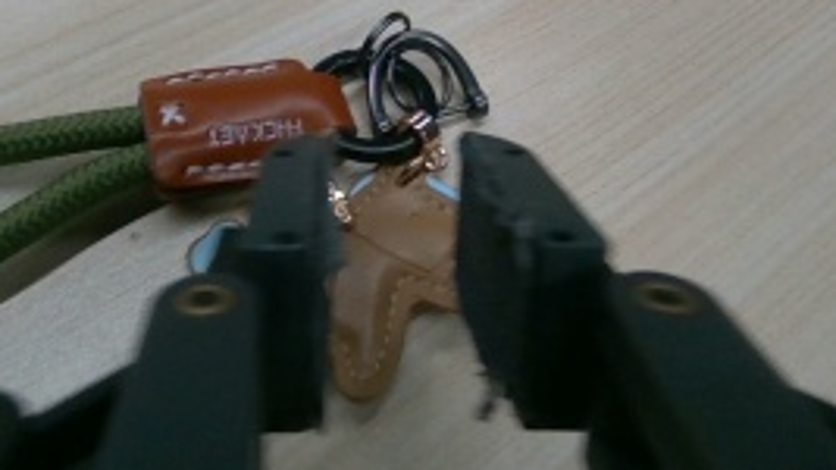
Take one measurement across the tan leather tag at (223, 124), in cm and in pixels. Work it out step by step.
Physical span ≈ 3.8 cm
Edge pixels: (149, 140), (346, 100)
Span in the image = √((346 − 149)² + (140 − 100)²) = 201 px
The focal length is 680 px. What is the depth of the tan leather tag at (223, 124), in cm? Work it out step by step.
Distance = focal length × physical span / span in the image = 680 × 3.8 / 201 = 12.9 cm
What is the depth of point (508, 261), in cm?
7.7
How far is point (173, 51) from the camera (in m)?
0.144
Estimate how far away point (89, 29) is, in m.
0.144
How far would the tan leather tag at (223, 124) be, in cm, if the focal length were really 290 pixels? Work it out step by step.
Distance = focal length × physical span / span in the image = 290 × 3.8 / 201 = 5.5 cm
